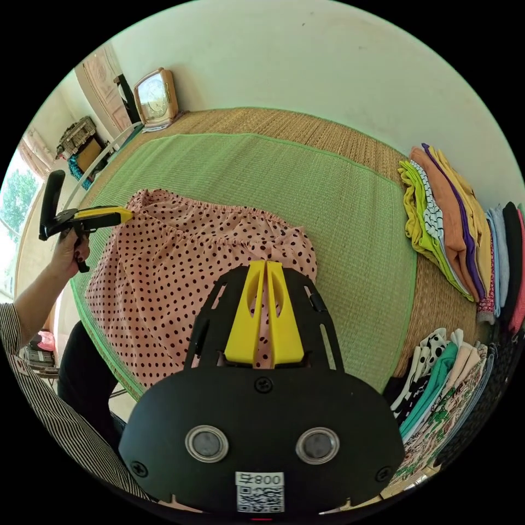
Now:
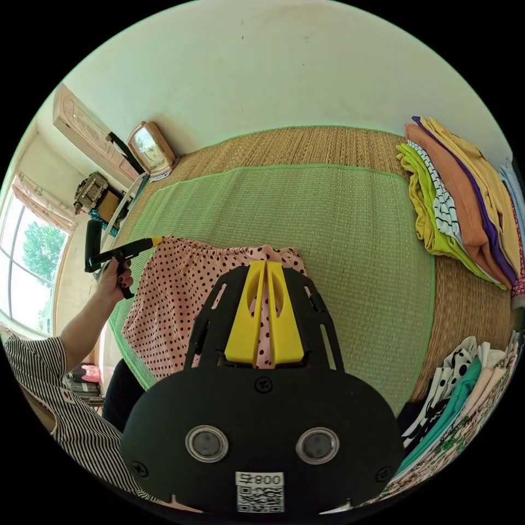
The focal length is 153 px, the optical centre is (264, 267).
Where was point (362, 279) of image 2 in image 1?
[360, 256]
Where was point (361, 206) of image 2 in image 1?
[364, 198]
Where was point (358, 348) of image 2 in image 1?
[353, 317]
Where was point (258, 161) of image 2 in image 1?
[272, 133]
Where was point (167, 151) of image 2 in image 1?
[173, 103]
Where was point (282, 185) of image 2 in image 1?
[294, 160]
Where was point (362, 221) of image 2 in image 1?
[364, 209]
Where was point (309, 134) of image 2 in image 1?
[325, 126]
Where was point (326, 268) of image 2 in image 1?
[330, 240]
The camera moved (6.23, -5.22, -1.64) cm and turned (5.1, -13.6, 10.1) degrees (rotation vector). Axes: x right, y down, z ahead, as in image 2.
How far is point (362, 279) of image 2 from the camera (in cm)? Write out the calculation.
Same point in image 1: (360, 256)
Lens distortion: too large to triangulate
Estimated depth ≈ 21.2 cm
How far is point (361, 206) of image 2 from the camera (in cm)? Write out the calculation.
Same point in image 1: (364, 198)
Lens distortion: too large to triangulate
Estimated depth ≈ 24.8 cm
